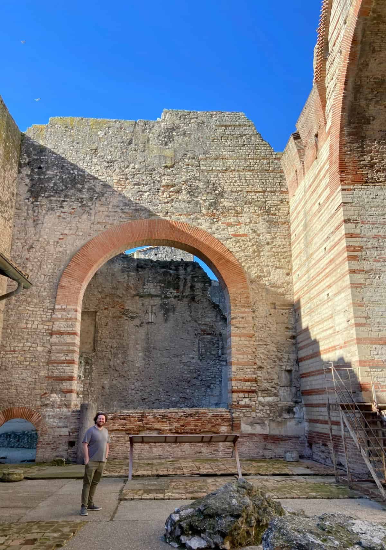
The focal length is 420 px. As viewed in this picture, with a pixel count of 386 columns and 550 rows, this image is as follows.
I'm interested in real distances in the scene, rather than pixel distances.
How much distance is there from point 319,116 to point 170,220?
12.2 ft

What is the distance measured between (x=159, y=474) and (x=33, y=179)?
6.84 meters

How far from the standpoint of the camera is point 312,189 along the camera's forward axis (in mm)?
8500

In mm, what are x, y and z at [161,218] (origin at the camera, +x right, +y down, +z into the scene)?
(-701, -1268, 9531)

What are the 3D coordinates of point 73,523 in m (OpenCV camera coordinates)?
(-1.05, 2.19, 3.72)

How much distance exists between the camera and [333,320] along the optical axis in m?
7.28

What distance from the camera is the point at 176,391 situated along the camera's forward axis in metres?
12.0

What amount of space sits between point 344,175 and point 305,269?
6.98 ft

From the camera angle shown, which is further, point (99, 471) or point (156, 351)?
point (156, 351)

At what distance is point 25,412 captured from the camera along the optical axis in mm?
8141

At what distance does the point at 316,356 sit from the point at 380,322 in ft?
5.68

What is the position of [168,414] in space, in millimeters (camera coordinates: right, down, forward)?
(-491, 2756, 8320)

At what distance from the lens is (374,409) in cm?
597

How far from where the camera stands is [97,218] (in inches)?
370

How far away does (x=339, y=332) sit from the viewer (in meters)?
7.01

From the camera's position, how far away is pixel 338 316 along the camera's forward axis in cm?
709

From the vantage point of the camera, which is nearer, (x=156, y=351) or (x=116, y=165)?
(x=116, y=165)

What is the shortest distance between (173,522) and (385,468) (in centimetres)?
326

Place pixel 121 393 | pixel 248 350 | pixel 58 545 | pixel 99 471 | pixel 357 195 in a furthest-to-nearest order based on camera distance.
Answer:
pixel 121 393, pixel 248 350, pixel 357 195, pixel 99 471, pixel 58 545

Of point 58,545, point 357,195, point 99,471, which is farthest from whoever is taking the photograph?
point 357,195

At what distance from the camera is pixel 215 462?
759cm

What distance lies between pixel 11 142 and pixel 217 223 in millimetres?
4862

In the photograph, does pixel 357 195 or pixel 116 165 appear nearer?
pixel 357 195
